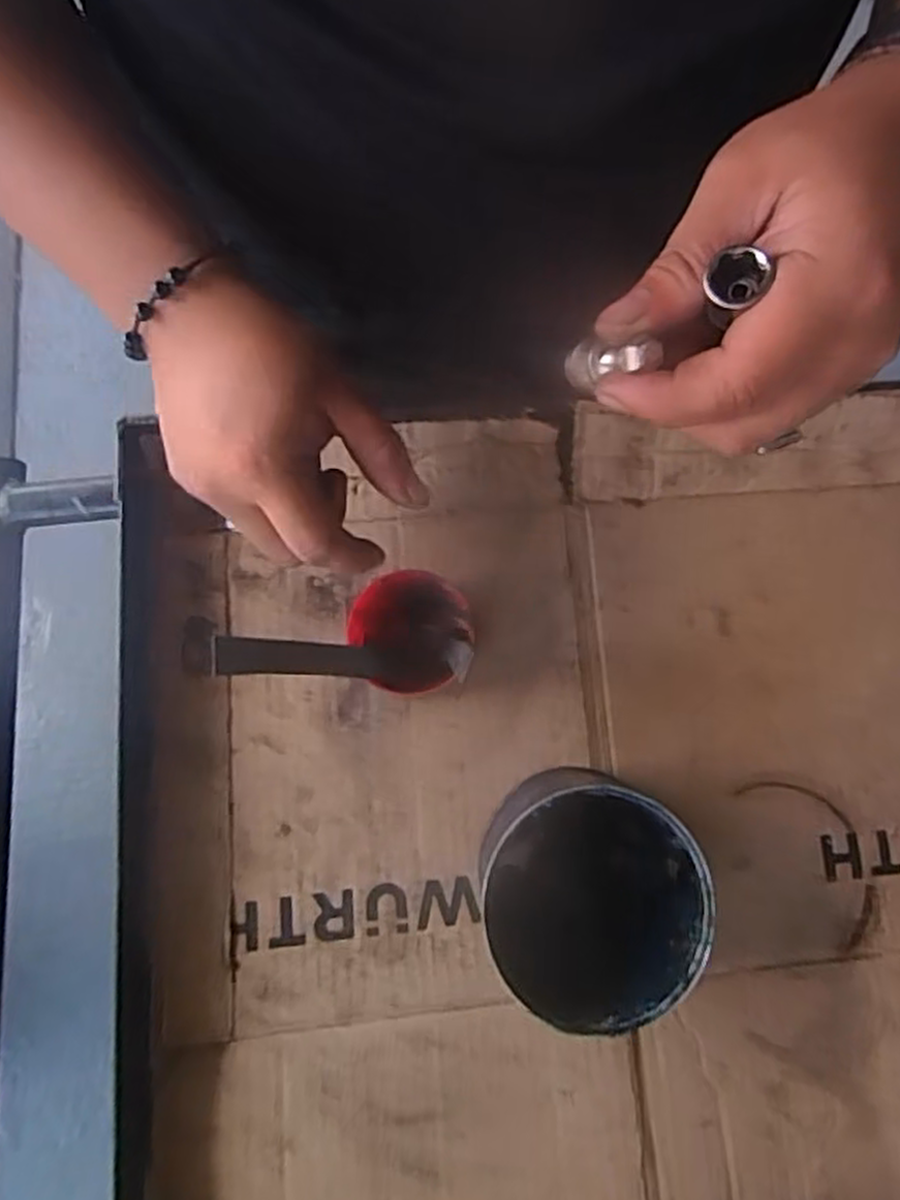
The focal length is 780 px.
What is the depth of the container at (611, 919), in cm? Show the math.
Edges: (596, 771), (597, 1038)
Physical size ≈ 13.3 cm
Size in pixels = √((597 - 596)² + (1038 - 771)²) = 267 px
Depth = focal length × physical size / size in pixels = 780 × 13.3 / 267 = 38.9 cm
